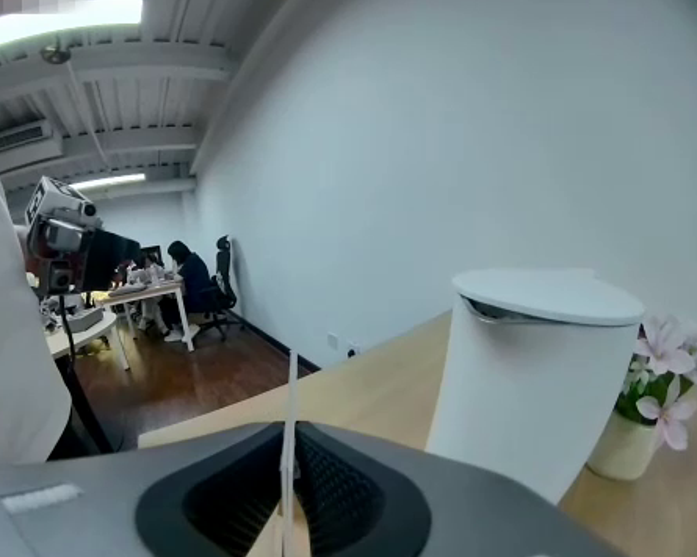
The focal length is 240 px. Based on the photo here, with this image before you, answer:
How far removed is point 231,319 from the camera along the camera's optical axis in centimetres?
293.0

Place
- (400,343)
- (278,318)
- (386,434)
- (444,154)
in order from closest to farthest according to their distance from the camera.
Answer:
(386,434) < (400,343) < (444,154) < (278,318)

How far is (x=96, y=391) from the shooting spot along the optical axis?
3.943ft

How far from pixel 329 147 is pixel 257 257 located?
4.229 ft

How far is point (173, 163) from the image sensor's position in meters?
3.84

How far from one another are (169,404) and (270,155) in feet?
6.79

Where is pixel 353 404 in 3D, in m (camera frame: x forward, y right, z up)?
(0.355, 0.014, -0.202)

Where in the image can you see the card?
(290, 413)

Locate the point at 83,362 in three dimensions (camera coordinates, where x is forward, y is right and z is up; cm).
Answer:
(164.0, -319.2, -96.6)

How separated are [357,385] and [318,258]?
1.13m

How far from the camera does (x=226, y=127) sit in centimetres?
222.5

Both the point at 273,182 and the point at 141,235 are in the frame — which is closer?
the point at 273,182

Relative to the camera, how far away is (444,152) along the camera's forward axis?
0.82 meters

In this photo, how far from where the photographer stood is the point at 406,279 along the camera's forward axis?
3.445ft

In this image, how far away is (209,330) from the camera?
270.2 centimetres

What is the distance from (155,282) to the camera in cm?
215.4

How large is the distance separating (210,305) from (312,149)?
2114 mm

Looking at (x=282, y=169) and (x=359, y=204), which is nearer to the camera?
(x=359, y=204)
